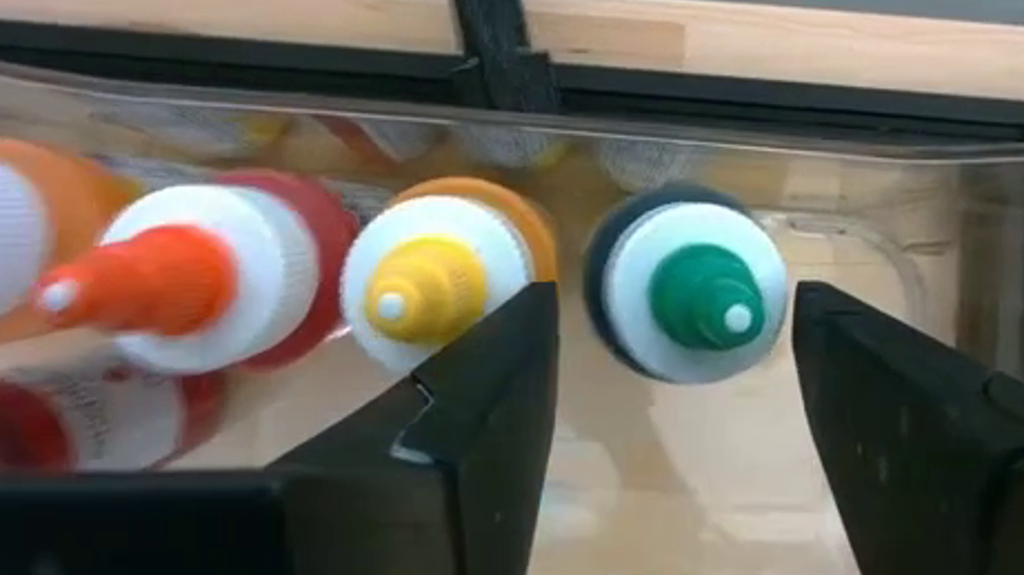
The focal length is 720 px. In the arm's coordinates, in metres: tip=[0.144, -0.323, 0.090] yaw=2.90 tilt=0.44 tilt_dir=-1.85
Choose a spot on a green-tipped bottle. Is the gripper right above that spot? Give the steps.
Green-tipped bottle: pixel (685, 296)
Spot straight below the gripper: (691, 322)
Offset right in the picture: about -0.003 m
Offset up in the picture: about 0.004 m
Picture right, in the arm's axes = (cos(yaw), sin(yaw)) = (cos(2.90), sin(2.90)) = (-0.971, 0.239)
Picture up, in the arm's axes = (-sin(yaw), cos(yaw)) = (-0.239, -0.971)
Move = offset right * picture right + offset up * picture up = -0.003 * (-0.971, 0.239) + 0.004 * (-0.239, -0.971) = (0.002, -0.005) m
New position = tip + move = (0.144, -0.323) + (0.002, -0.005) = (0.146, -0.328) m
Length of the move = sqrt(0.002^2 + (-0.005)^2) = 0.005 m
Lined up (within 0.02 m)? 0.005 < 0.02, so yes
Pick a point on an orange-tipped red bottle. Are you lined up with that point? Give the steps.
Orange-tipped red bottle: pixel (205, 274)
Spot straight below the gripper: (691, 322)
Offset right in the picture: about -0.067 m
Offset up in the picture: about 0.007 m
Picture right, in the arm's axes = (cos(yaw), sin(yaw)) = (cos(2.90), sin(2.90)) = (-0.971, 0.239)
Picture up, in the arm's axes = (-sin(yaw), cos(yaw)) = (-0.239, -0.971)
Move = offset right * picture right + offset up * picture up = -0.067 * (-0.971, 0.239) + 0.007 * (-0.239, -0.971) = (0.063, -0.023) m
New position = tip + move = (0.144, -0.323) + (0.063, -0.023) = (0.207, -0.346) m
Length of the move = sqrt(0.063^2 + (-0.023)^2) = 0.067 m
Lined up (within 0.02 m)? 0.067 >= 0.02, so no
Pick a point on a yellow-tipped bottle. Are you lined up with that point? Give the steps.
Yellow-tipped bottle: pixel (434, 267)
Spot straight below the gripper: (691, 322)
Offset right in the picture: about -0.036 m
Offset up in the picture: about 0.008 m
Picture right, in the arm's axes = (cos(yaw), sin(yaw)) = (cos(2.90), sin(2.90)) = (-0.971, 0.239)
Picture up, in the arm's axes = (-sin(yaw), cos(yaw)) = (-0.239, -0.971)
Move = offset right * picture right + offset up * picture up = -0.036 * (-0.971, 0.239) + 0.008 * (-0.239, -0.971) = (0.033, -0.016) m
New position = tip + move = (0.144, -0.323) + (0.033, -0.016) = (0.177, -0.339) m
Length of the move = sqrt(0.033^2 + (-0.016)^2) = 0.037 m
Lined up (within 0.02 m)? 0.037 >= 0.02, so no
